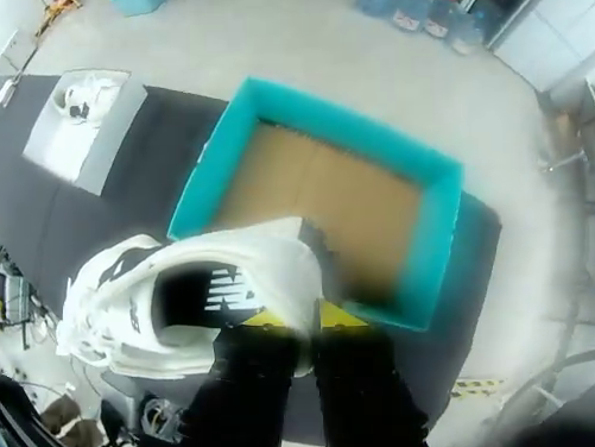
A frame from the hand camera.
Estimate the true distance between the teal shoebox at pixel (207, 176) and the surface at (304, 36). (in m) 1.643 m.
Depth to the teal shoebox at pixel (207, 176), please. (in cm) 37.9 cm.
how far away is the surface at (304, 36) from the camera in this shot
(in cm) 142.6 cm.
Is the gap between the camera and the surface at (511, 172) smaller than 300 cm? Yep.
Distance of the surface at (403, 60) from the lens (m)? 1.420 m.
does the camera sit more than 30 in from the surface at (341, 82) Yep.
